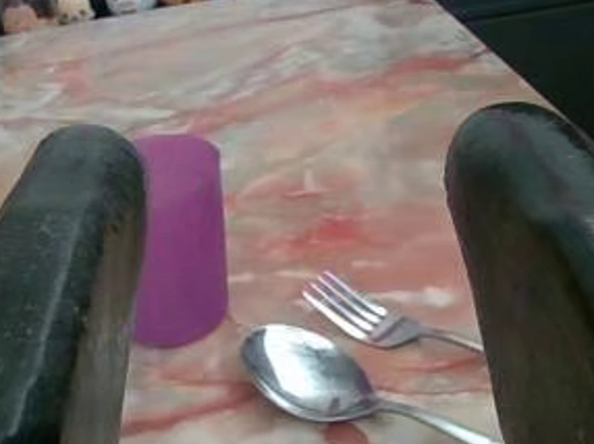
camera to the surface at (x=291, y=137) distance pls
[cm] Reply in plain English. Approximately 59.8cm.
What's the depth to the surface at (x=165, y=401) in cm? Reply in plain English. Its depth is about 36.8cm.
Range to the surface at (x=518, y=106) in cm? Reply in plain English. About 10.9cm.
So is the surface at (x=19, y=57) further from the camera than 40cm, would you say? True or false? true
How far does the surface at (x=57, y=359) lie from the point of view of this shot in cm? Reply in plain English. Depth: 6.3cm.
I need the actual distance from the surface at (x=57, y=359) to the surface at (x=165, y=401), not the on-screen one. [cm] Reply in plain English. I get 31.5cm.
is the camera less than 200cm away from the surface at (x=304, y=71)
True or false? true
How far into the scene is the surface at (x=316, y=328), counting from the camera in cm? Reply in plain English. 39.6cm, roughly.
